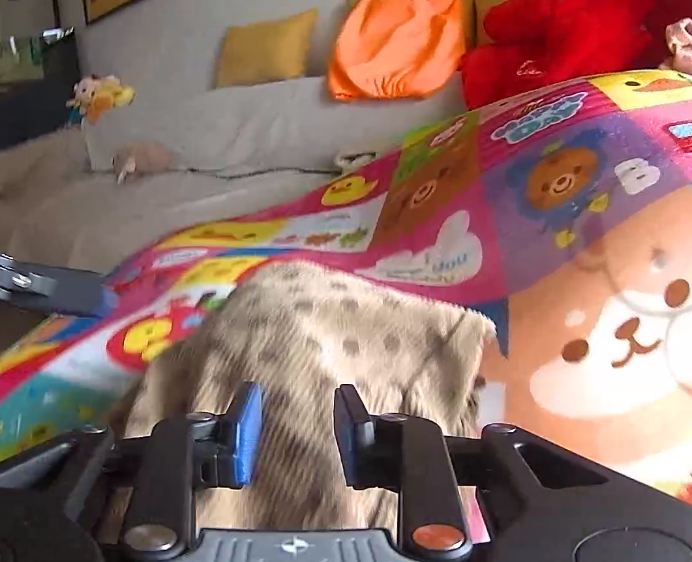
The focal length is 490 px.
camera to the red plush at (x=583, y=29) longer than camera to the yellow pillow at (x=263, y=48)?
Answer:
nope
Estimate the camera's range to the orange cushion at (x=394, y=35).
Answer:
1114 mm
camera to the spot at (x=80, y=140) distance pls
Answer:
1967 mm
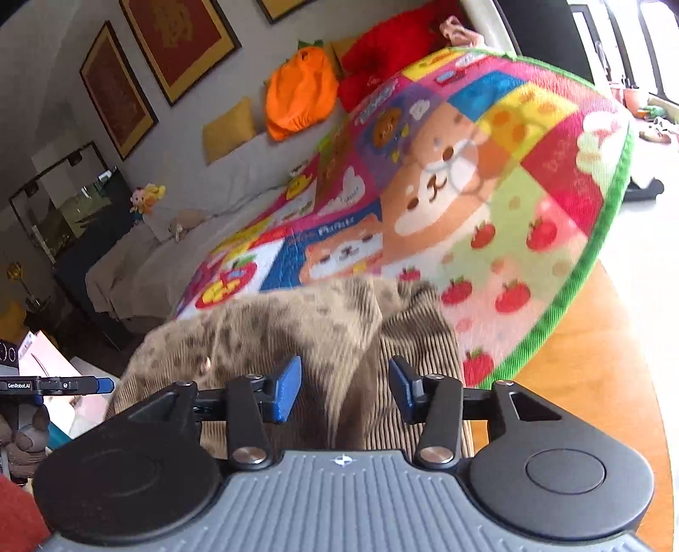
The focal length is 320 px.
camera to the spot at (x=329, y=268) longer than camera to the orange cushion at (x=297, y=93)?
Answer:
nope
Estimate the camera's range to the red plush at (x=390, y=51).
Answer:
755 mm
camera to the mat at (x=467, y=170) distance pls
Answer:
325 mm
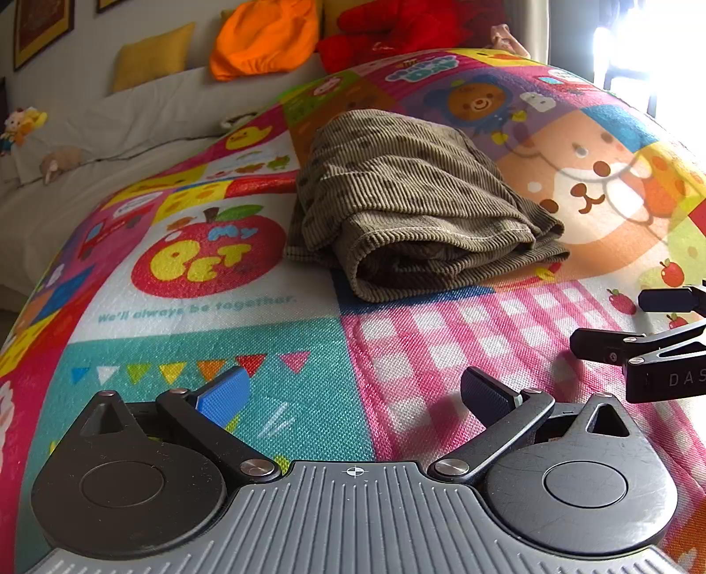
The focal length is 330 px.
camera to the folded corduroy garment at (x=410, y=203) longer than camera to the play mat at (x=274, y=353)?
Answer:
yep
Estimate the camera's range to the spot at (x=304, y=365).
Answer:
162 mm
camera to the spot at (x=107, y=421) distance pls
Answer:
74 mm
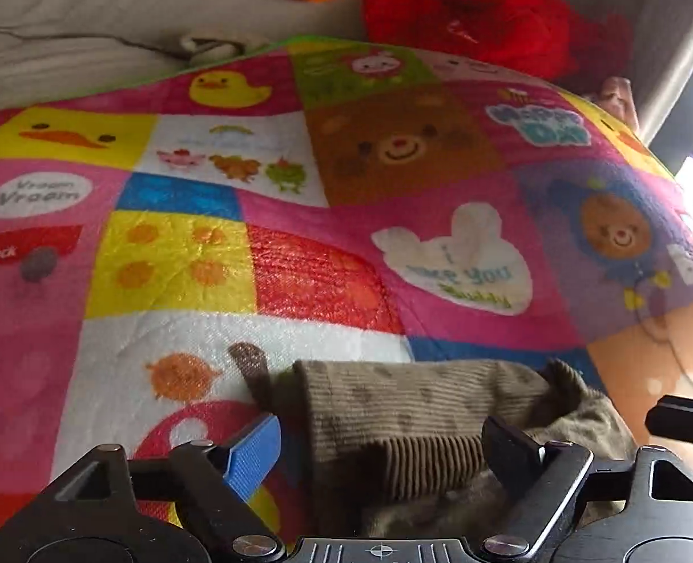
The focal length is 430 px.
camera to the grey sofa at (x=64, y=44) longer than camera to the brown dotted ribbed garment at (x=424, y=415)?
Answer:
yep
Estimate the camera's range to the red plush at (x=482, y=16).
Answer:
671 mm
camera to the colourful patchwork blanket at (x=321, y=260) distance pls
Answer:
287 mm
